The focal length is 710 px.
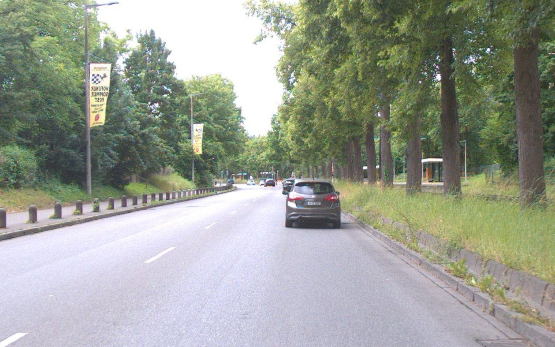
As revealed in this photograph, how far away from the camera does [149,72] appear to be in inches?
2545

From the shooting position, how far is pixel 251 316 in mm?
7918

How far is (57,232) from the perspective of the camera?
2100 cm

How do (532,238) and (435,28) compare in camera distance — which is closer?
(532,238)

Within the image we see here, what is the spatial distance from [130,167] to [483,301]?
46.5 meters

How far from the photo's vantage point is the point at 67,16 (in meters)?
44.1

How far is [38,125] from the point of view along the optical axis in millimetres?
40143

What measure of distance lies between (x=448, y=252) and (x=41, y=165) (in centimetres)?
3094

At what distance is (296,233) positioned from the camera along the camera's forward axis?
65.1ft

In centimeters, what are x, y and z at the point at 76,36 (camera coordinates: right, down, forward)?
(-1221, -795, 4402)

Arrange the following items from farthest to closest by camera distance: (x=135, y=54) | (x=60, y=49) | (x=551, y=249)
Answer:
(x=135, y=54), (x=60, y=49), (x=551, y=249)

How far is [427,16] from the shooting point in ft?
59.6

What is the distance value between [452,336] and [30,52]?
3349 cm

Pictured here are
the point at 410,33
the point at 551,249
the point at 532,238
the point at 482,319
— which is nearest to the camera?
the point at 482,319

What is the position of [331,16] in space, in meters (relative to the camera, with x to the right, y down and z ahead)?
(1.19, -3.29, 15.66)

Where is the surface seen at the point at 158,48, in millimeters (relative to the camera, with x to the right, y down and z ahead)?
(-10947, -11030, 66601)

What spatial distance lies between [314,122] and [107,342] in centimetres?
3874

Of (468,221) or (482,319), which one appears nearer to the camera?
(482,319)

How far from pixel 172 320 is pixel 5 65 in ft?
102

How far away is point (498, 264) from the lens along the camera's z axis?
9.85 m

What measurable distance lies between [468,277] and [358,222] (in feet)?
48.8

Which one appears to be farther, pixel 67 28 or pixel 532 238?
pixel 67 28

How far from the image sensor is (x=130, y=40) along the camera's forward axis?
66786 mm
